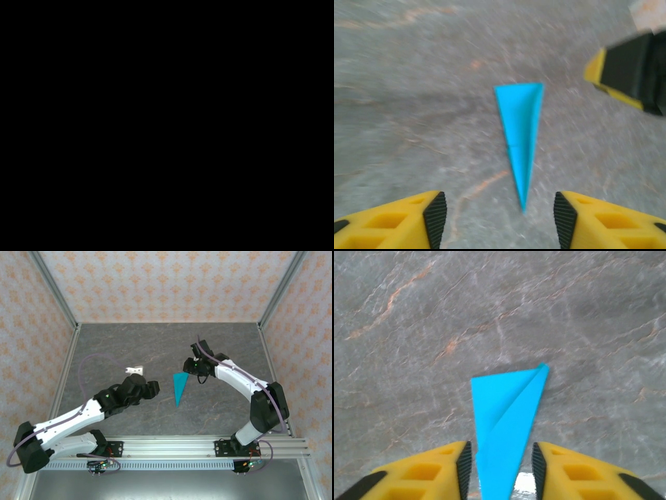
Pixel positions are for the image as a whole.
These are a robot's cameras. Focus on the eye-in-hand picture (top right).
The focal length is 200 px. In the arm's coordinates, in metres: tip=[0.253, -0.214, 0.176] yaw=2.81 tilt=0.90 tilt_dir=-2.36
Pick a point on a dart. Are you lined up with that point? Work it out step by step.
Dart: at (521, 135)
Going straight down, the gripper lands at: (431, 197)
Gap right in the picture ~ 0.121 m
Gap up in the picture ~ 0.087 m
Picture right, in the arm's axes = (cos(yaw), sin(yaw)) = (cos(2.81), sin(2.81)) = (-0.946, 0.326)
Picture up, in the arm's axes = (-sin(yaw), cos(yaw)) = (-0.326, -0.946)
Move = gap right * picture right + gap up * picture up = 0.121 * (-0.946, 0.326) + 0.087 * (-0.326, -0.946) = (-0.143, -0.043) m
New position = tip + move = (0.253, -0.214) + (-0.143, -0.043) = (0.110, -0.257) m
Distance to move = sqrt((-0.143)**2 + (-0.043)**2) = 0.149 m
Lined up (within 0.02 m)? 0.149 >= 0.02, so no
